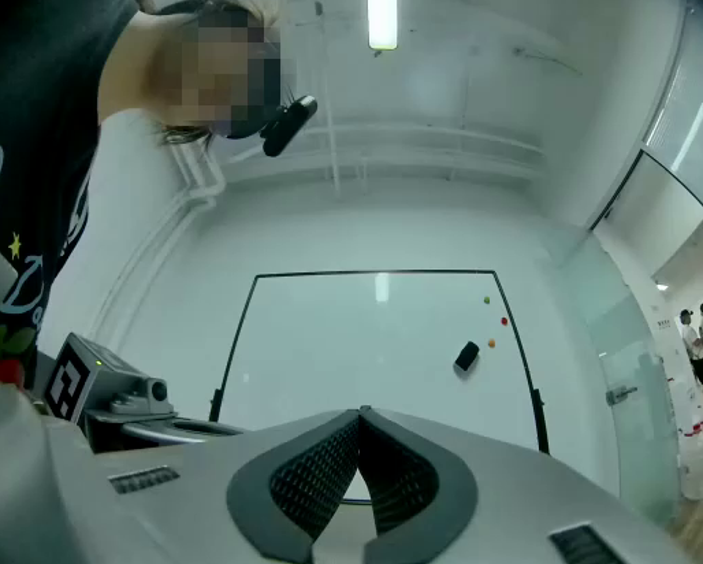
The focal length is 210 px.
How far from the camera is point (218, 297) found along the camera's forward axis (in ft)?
4.236

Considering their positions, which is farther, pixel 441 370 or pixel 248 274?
pixel 248 274

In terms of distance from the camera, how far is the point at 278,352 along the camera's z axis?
721 mm

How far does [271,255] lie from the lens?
4.962ft

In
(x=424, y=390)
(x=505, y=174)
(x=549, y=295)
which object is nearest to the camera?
(x=424, y=390)

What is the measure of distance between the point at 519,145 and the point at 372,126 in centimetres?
149.4

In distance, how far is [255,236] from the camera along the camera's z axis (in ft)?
5.511

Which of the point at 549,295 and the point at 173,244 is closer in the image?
the point at 549,295

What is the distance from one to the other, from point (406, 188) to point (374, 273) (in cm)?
148.5

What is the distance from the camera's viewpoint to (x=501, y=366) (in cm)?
60.5

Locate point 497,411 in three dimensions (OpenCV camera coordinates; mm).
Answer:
(481, 417, 517)

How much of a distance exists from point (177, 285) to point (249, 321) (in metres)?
1.154

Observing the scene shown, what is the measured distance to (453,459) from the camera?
52 millimetres

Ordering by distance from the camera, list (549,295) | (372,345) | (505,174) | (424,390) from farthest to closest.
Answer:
(505,174) > (549,295) > (372,345) > (424,390)

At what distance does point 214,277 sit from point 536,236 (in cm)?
273.5

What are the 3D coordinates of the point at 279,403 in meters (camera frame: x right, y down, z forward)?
(-0.244, 0.398, 0.605)

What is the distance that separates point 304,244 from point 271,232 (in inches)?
14.38

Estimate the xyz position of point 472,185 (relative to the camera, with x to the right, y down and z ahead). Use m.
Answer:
(1.321, -1.095, 2.021)

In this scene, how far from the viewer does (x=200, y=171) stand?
1444 mm

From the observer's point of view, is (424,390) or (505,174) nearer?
(424,390)

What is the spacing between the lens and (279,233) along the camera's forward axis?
166.9cm

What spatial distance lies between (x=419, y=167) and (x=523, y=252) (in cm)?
135.3

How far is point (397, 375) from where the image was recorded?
2.076 feet
